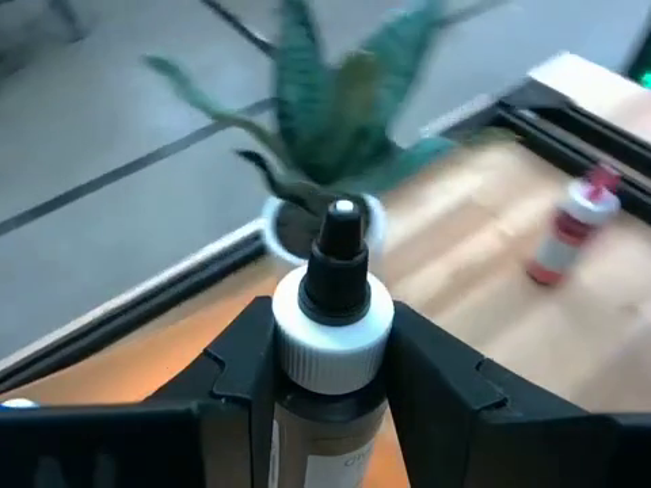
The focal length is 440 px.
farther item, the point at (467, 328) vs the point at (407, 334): The point at (467, 328)
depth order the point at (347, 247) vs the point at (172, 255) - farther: The point at (172, 255)
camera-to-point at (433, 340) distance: 3.3 inches
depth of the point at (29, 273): 56.0 inches
